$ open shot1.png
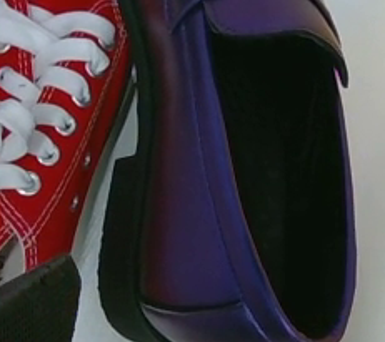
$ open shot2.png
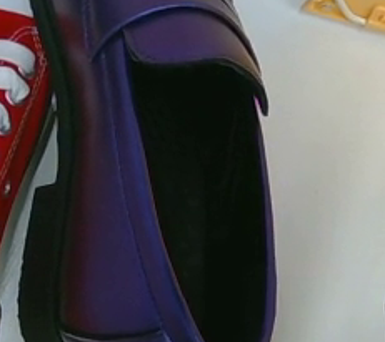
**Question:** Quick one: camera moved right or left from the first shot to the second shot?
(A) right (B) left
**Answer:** (A) right

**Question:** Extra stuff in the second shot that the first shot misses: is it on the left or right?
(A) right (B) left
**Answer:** (A) right

